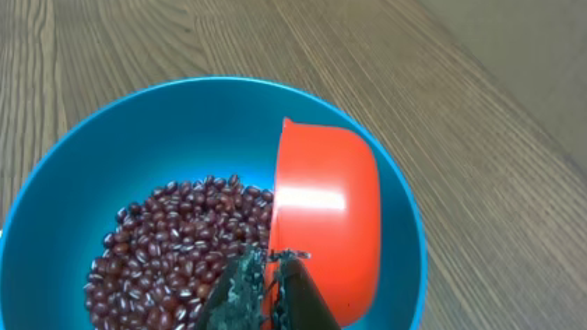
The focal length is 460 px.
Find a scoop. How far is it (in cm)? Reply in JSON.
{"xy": [327, 206], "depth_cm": 12.5}
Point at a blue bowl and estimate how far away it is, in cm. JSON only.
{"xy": [190, 129], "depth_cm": 24.9}
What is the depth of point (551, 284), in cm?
28.7
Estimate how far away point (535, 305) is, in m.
0.277
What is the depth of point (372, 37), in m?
0.448
